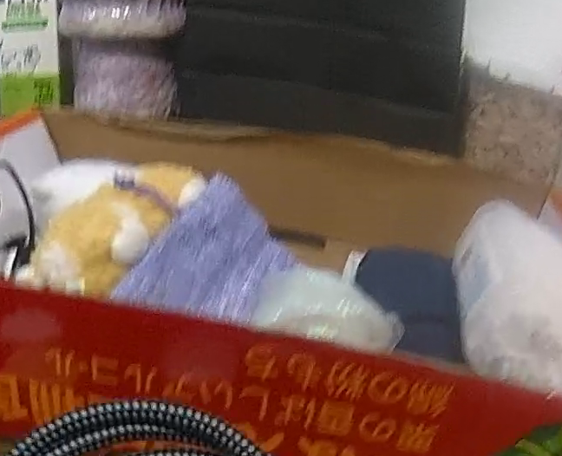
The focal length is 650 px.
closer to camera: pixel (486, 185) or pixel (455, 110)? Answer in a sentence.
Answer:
Of pixel (486, 185) and pixel (455, 110), nearest the camera position is pixel (486, 185).
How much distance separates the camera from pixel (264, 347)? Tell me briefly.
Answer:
Looking through the camera, pixel (264, 347) is about 6.9 inches away.
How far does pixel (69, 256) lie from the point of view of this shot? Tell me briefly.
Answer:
Along the camera's viewing axis, pixel (69, 256) is 10.6 inches out.
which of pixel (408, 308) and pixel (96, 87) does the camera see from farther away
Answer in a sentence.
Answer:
Out of pixel (408, 308) and pixel (96, 87), the one further from the camera is pixel (96, 87).
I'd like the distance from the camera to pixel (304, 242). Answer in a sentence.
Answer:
The distance from the camera to pixel (304, 242) comes out to 15.8 inches.
